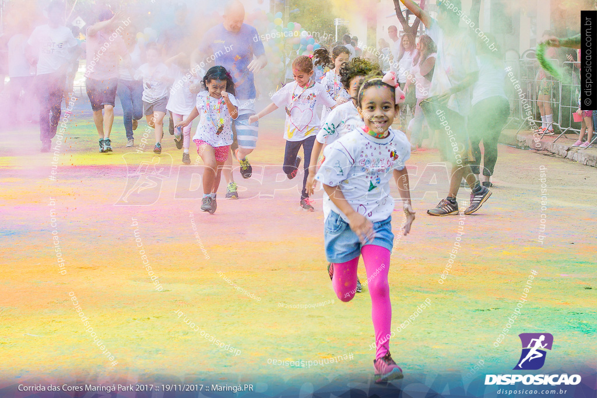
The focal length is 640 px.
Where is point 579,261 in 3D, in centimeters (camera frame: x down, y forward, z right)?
(43, 435, 191)

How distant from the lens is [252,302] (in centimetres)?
354

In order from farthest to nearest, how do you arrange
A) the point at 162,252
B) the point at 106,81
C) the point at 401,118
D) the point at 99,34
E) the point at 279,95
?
the point at 401,118 > the point at 106,81 > the point at 99,34 > the point at 279,95 > the point at 162,252

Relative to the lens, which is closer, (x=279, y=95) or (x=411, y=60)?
(x=279, y=95)

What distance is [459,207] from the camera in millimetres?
6109

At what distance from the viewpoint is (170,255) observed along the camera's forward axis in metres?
4.53

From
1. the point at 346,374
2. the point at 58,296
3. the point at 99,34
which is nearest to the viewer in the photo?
the point at 346,374

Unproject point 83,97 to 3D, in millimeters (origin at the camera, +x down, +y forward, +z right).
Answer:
(-3184, 20062, -6743)

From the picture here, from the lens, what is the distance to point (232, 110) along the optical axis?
19.4 ft

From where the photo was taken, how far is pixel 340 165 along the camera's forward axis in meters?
2.81

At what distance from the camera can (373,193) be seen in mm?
2885

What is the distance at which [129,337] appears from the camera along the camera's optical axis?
3.02m

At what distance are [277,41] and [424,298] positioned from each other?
7575 millimetres

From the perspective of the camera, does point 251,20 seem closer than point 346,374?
No

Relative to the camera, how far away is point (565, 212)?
231 inches

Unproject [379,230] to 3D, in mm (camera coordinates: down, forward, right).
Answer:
(138, 2811, 358)

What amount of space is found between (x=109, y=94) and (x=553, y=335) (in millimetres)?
7936

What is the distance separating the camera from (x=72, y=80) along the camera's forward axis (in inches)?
337

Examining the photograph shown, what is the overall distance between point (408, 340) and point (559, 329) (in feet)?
2.49

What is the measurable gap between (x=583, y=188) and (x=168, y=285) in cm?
519

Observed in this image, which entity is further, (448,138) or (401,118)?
(401,118)

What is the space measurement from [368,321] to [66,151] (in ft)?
25.1

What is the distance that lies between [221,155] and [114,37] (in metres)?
3.17
